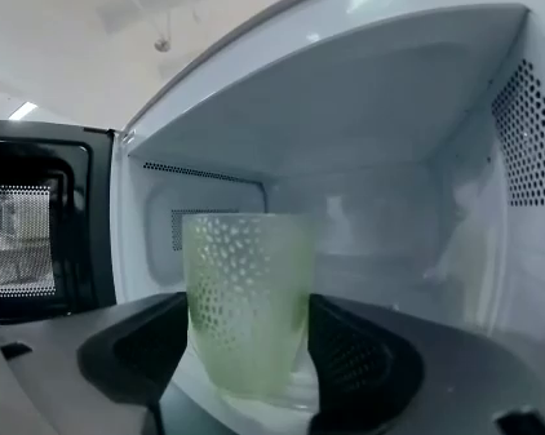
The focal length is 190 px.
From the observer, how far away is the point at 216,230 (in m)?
0.079

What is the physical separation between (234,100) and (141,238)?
0.554ft

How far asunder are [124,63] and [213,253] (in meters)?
3.892

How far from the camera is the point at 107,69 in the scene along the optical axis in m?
1.821

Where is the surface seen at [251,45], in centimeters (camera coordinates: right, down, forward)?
(-0.8, -8.2, 7.3)

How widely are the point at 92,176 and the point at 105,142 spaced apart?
3.8 centimetres

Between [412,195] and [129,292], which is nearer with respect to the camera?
[129,292]

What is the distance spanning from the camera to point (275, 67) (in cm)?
7.2

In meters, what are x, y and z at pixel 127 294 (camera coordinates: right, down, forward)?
(-0.149, 0.085, 0.166)

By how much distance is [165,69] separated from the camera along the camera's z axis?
2761mm

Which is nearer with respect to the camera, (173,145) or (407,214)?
(173,145)

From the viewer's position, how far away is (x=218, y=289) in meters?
0.075

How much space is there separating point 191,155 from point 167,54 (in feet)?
12.739

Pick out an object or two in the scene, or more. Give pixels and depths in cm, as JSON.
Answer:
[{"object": "pale green dotted cup", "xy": [247, 307], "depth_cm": 7.4}]

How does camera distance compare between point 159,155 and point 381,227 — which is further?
point 381,227

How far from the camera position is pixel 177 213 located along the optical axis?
0.227m

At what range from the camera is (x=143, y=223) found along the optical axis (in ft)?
0.597

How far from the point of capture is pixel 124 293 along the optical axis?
16.5cm
